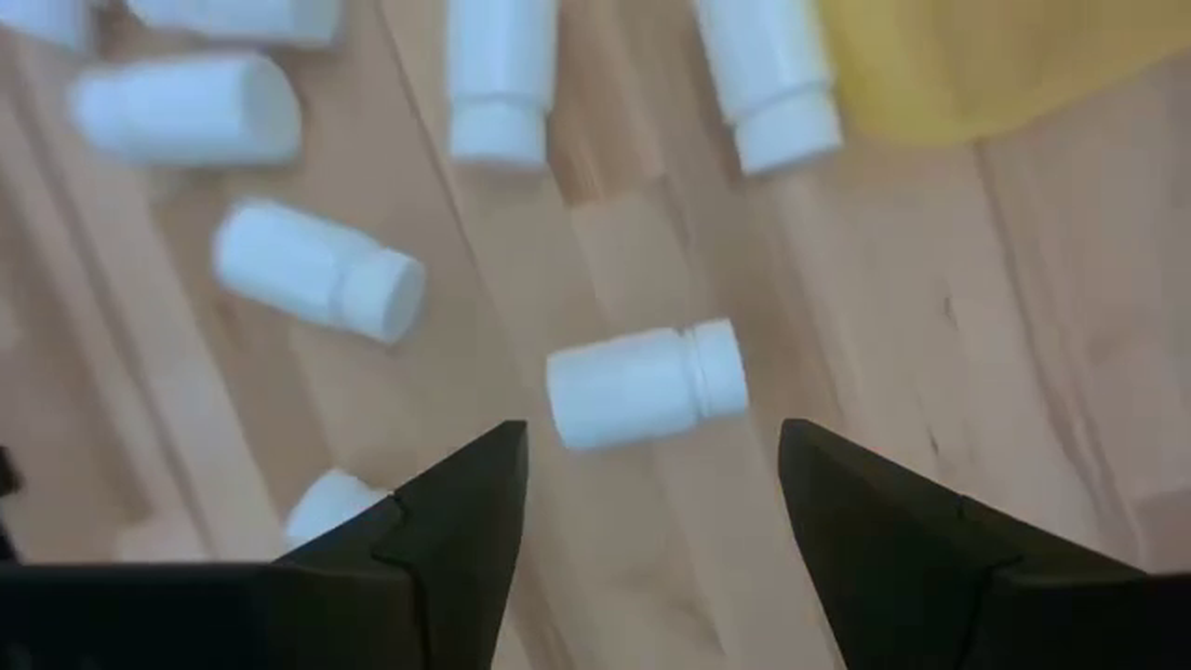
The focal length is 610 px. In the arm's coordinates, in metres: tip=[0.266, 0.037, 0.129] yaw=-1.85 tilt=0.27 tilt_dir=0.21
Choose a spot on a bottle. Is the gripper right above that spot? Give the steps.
Bottle: at (639, 384)
Going straight down, the gripper lands at: (667, 354)
Offset right in the image: about -0.010 m
Offset up in the image: about -0.011 m
Image right, in the arm's axes = (cos(yaw), sin(yaw)) = (cos(-1.85), sin(-1.85)) = (-0.276, -0.961)
Image up, in the arm's axes = (-sin(yaw), cos(yaw)) = (0.961, -0.276)
Move = offset right * image right + offset up * image up = -0.010 * (-0.276, -0.961) + (-0.011) * (0.961, -0.276) = (-0.008, 0.013) m
Target = tip + move = (0.266, 0.037) + (-0.008, 0.013) = (0.258, 0.050) m
Length of the move = sqrt((-0.008)^2 + 0.013^2) = 0.015 m
Lined up (within 0.02 m)? 0.015 < 0.02, so yes
